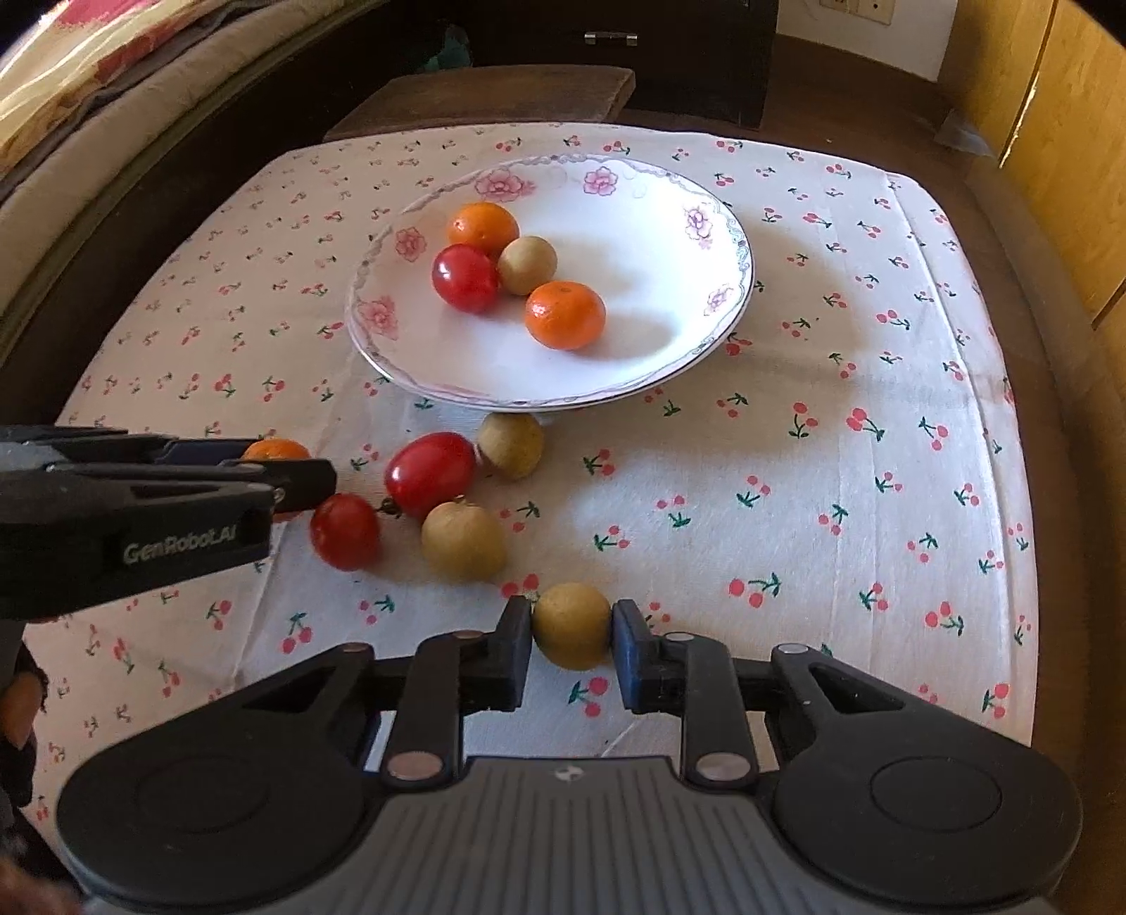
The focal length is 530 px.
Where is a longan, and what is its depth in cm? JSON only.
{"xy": [572, 625], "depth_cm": 13.7}
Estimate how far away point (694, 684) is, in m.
0.080
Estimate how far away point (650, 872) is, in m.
0.041
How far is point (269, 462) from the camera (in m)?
0.148
